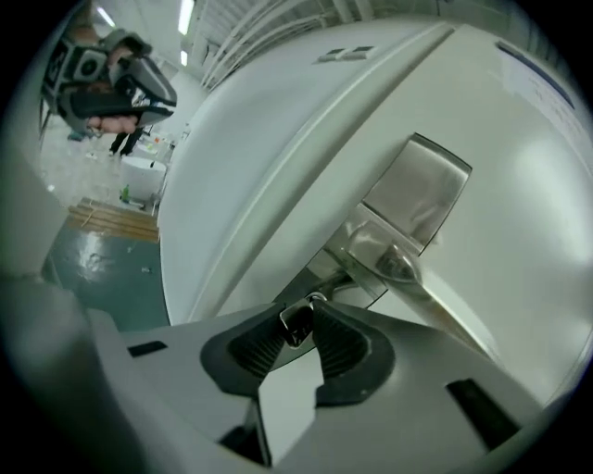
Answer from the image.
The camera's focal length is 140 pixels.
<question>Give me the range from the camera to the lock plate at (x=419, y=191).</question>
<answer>101 mm</answer>
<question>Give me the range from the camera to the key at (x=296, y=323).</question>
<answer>98 mm</answer>
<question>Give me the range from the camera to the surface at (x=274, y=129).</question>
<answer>286 mm</answer>
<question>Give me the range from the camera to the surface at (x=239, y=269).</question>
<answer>225 mm</answer>
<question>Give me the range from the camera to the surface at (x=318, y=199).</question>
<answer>160 mm</answer>
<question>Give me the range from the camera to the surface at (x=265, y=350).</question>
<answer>79 mm</answer>
